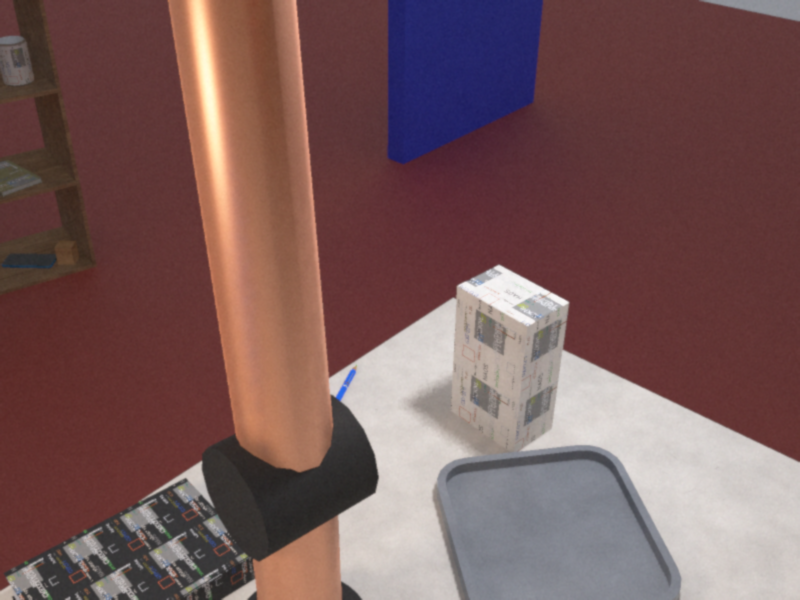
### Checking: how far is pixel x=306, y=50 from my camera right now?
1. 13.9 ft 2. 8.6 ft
1.

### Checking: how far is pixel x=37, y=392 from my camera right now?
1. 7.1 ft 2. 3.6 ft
1.

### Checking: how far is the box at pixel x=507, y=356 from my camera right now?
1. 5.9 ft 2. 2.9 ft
2.

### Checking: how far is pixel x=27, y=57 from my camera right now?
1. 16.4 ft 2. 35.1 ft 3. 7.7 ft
3.

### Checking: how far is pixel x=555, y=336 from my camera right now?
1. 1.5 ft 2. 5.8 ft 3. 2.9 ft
3.

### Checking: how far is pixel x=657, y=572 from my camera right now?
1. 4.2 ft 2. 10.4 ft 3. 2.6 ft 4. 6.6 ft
3.

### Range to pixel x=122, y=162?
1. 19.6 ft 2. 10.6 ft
2.

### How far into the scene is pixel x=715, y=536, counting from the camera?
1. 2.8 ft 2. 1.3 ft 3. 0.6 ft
1.

